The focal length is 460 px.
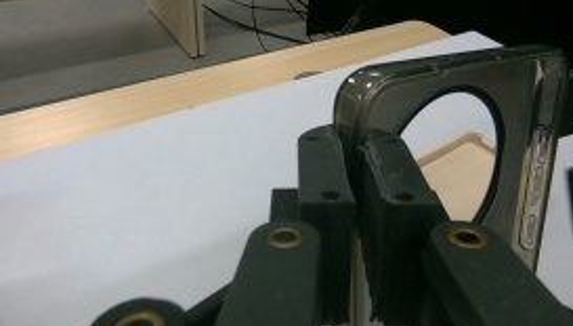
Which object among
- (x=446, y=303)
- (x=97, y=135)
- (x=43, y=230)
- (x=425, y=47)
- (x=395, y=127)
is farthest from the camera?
(x=425, y=47)

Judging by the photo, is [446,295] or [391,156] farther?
[391,156]

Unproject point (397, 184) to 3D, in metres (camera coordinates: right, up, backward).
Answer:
(0.020, -0.004, -0.080)

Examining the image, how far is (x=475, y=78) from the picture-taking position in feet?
0.355

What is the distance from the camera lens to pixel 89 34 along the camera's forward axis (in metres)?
1.963

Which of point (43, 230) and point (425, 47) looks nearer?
point (43, 230)

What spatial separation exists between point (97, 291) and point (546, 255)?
0.297 m

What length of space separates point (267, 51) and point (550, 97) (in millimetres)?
1824

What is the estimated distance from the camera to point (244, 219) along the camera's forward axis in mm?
327

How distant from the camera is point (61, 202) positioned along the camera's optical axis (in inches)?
13.00

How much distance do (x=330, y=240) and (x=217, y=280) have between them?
0.224 meters

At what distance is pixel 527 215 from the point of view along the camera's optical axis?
13.7 cm

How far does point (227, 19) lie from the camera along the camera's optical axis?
2.080 m

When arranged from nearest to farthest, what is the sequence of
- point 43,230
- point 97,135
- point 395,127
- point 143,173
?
point 395,127 < point 43,230 < point 143,173 < point 97,135

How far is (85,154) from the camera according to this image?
14.64 inches

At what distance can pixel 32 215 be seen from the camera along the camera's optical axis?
32.0 centimetres

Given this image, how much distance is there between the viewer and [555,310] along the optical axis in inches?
2.07

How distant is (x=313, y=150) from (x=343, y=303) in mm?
32

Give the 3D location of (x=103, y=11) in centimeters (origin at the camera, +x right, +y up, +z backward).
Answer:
(-86.0, 71.6, -214.0)

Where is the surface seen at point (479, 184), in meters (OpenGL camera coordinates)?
(0.157, -0.017, -0.363)

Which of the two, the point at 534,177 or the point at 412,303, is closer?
the point at 412,303

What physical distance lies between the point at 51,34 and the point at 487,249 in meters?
2.217

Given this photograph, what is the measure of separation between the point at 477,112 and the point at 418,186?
0.408 m
